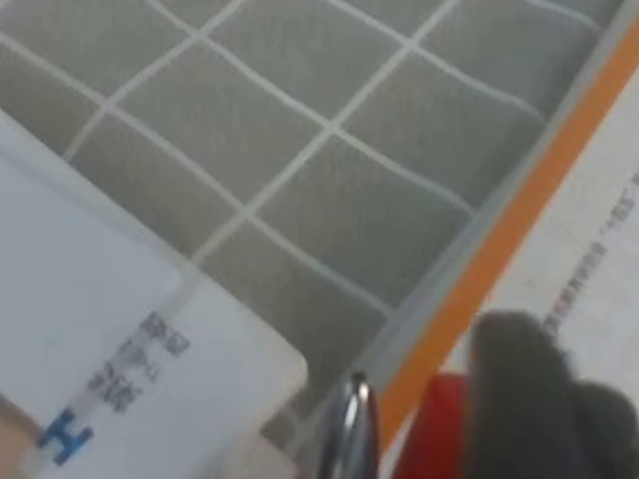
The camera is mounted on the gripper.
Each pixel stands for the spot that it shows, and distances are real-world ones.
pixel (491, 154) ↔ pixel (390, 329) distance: 6.4 centimeters
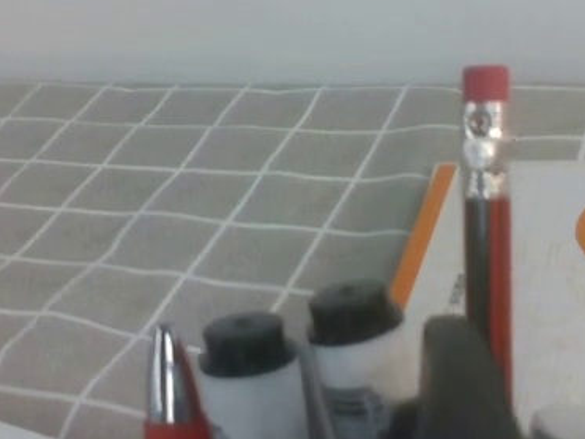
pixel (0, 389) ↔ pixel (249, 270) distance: 11.0 centimeters
